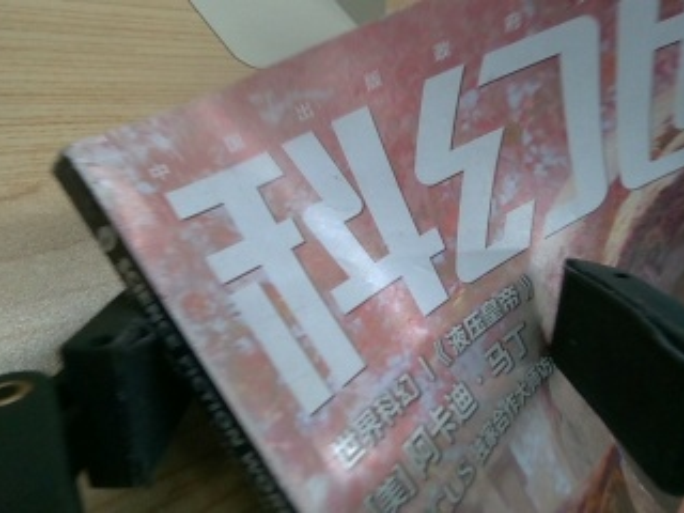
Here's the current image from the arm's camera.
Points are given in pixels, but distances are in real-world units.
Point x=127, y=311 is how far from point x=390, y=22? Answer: about 67 mm
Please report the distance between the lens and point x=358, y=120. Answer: about 82 mm
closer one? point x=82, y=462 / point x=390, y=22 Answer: point x=82, y=462
